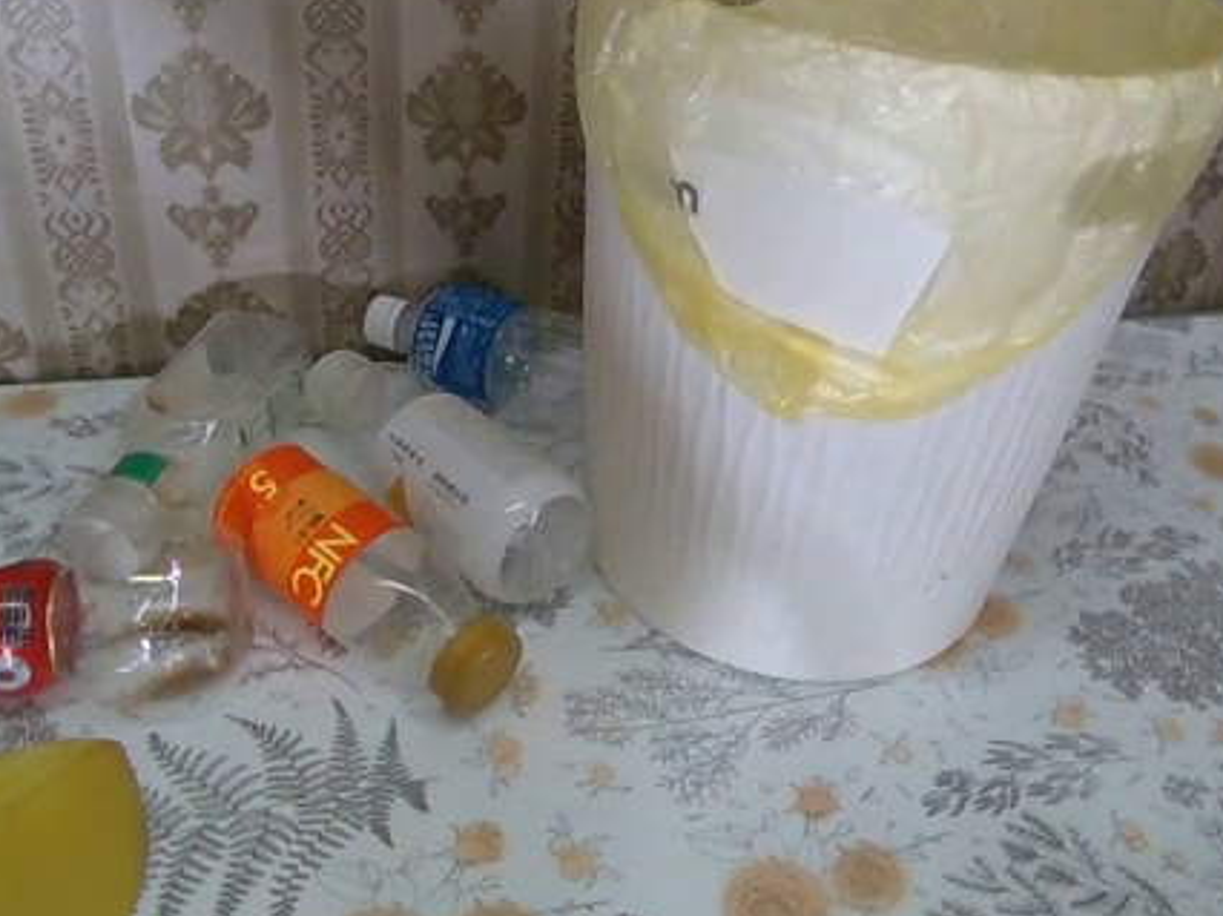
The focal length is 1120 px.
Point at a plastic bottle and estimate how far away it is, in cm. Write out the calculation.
Position in the image: (337, 558)
Edges: (236, 475), (503, 688)
Apparent size = √((503 - 236)² + (688 - 475)²) = 342 px
True size ≈ 15.4 cm
Depth = focal length · true size / apparent size = 1120 · 15.4 / 342 = 50.4 cm
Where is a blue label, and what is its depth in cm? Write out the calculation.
Position in the image: (457, 323)
Edges: (420, 321), (490, 349)
Apparent size = √((490 - 420)² + (349 - 321)²) = 75 px
True size ≈ 4.5 cm
Depth = focal length · true size / apparent size = 1120 · 4.5 / 75 = 67.2 cm
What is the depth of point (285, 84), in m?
0.600
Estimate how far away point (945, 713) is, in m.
0.513
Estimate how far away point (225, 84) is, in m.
0.590
